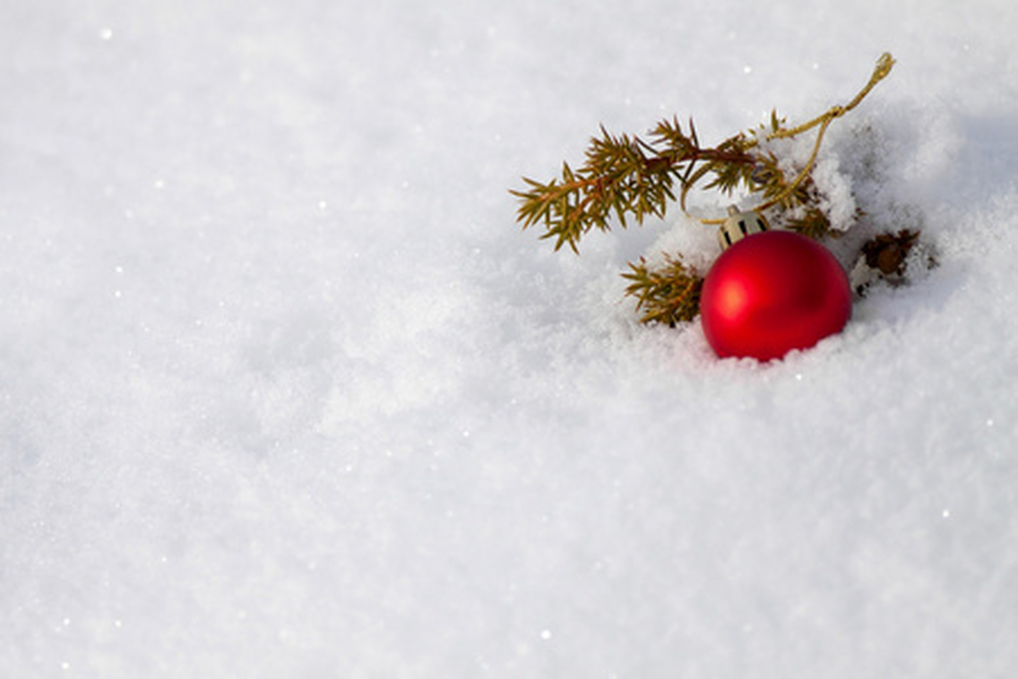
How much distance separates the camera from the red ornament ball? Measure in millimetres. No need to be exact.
625
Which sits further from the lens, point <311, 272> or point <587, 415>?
point <311, 272>
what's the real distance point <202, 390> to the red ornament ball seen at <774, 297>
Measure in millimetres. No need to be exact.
266
